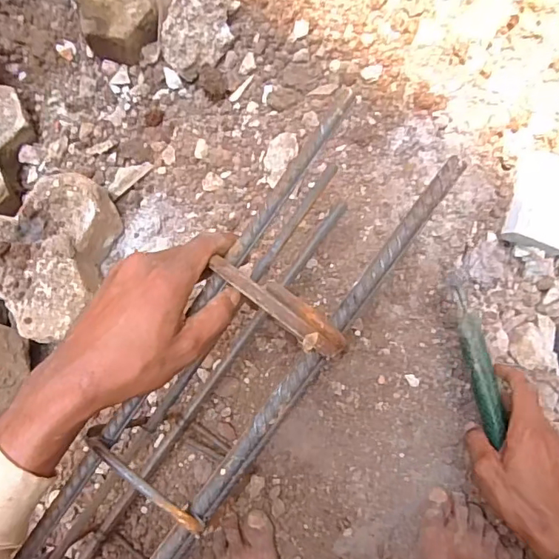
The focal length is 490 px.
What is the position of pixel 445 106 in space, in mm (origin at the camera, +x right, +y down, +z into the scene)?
(194, -202, 633)

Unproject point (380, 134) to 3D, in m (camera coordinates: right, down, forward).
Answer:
(0.117, -0.170, 0.624)

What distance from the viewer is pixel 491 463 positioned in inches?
17.89

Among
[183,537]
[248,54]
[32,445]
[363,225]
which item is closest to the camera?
[32,445]

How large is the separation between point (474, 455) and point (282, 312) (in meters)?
0.289

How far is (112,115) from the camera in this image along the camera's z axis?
0.676 meters

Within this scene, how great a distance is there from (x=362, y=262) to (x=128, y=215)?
11.60 inches

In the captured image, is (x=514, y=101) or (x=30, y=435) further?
(x=514, y=101)

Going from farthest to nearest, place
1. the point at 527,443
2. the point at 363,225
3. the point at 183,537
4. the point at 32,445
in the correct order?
the point at 363,225 → the point at 527,443 → the point at 183,537 → the point at 32,445

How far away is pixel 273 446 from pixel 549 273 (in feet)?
1.315

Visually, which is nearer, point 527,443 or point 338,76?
point 527,443

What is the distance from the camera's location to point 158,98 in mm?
670

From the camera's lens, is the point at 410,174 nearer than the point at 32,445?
No

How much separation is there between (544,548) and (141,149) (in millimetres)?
613

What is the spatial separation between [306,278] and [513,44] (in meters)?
0.384

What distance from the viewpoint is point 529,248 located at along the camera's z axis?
0.634 meters

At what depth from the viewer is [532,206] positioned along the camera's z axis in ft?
2.068

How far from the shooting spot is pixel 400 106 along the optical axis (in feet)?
2.076

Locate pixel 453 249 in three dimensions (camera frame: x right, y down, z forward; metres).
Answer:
(0.198, -0.032, 0.595)

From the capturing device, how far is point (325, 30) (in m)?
0.659

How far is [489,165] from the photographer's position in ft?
2.023

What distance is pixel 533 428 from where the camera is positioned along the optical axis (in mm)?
448

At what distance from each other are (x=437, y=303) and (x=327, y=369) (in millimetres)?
148
